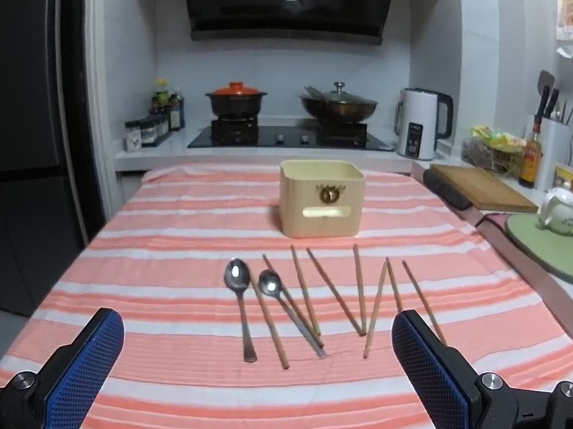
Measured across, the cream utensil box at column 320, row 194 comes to 16.6 cm.
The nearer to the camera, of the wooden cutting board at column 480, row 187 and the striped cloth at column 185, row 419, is the striped cloth.
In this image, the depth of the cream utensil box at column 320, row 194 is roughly 60.2 cm.
